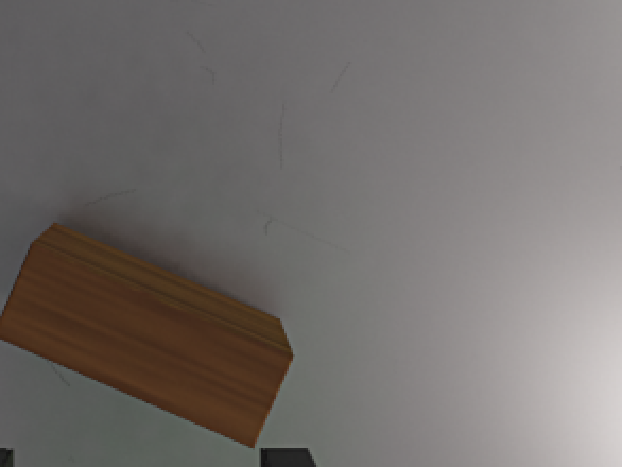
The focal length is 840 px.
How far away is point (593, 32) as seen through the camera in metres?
0.314

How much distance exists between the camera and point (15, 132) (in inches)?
11.49

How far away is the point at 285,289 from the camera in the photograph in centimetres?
31.4

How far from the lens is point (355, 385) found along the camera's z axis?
323 mm

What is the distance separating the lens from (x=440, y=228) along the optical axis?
318 millimetres

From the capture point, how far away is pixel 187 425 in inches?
12.51

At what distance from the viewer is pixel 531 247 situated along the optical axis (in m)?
0.324

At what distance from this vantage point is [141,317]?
26.3 cm
